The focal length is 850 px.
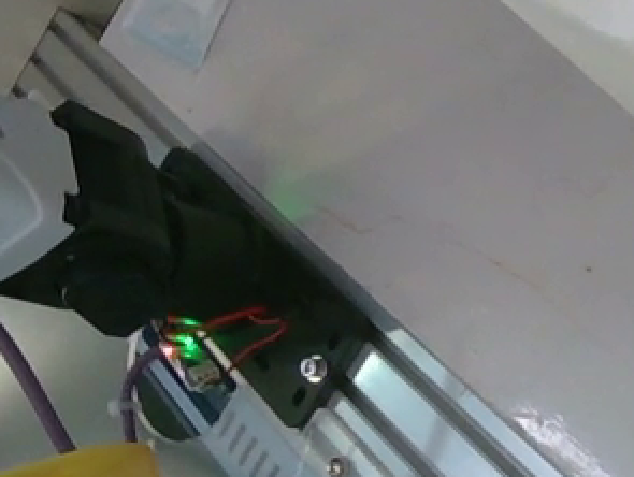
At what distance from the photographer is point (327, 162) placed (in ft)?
1.56

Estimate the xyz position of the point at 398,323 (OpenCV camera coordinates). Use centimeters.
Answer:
(4.1, 4.2, 42.4)

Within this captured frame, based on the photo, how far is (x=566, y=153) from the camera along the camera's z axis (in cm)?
37.8

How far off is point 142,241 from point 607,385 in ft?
0.69

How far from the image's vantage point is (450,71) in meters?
0.43

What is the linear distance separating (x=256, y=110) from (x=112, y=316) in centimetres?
16.6

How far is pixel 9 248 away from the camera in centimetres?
36.3

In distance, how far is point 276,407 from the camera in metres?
0.46

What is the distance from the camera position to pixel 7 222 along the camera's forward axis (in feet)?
1.16

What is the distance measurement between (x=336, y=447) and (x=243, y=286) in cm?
9.7

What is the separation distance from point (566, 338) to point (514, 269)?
41mm

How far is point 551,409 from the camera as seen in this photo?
14.23 inches

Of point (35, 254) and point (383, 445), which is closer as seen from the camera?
point (35, 254)

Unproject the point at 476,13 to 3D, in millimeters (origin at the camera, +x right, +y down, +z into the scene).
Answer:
(82, -117, 427)

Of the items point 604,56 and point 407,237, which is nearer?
point 604,56

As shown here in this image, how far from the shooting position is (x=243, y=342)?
0.47 metres

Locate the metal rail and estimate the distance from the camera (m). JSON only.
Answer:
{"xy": [465, 426], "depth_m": 0.388}

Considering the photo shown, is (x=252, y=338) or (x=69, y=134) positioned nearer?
(x=69, y=134)
